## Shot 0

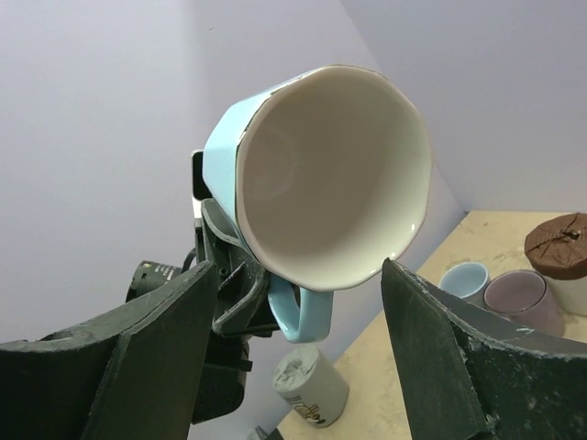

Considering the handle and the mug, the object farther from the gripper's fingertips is the mug.
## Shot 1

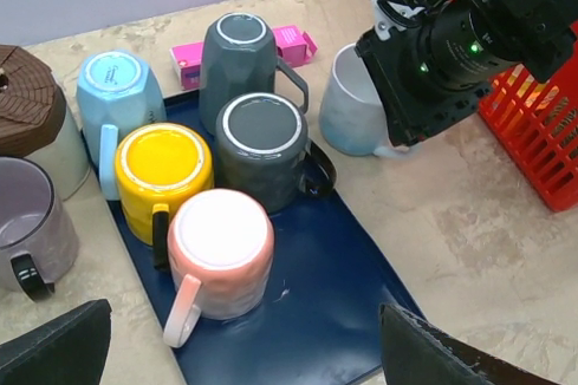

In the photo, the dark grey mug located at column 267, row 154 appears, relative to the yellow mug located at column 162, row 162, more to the right.
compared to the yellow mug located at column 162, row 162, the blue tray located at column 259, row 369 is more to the right in this shot.
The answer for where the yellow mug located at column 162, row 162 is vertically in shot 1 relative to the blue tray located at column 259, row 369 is up.
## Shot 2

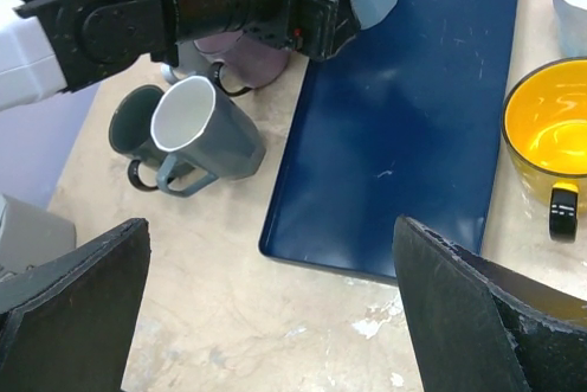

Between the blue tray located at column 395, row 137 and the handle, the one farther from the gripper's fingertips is the blue tray.
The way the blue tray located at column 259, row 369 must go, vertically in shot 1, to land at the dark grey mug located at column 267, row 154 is up.
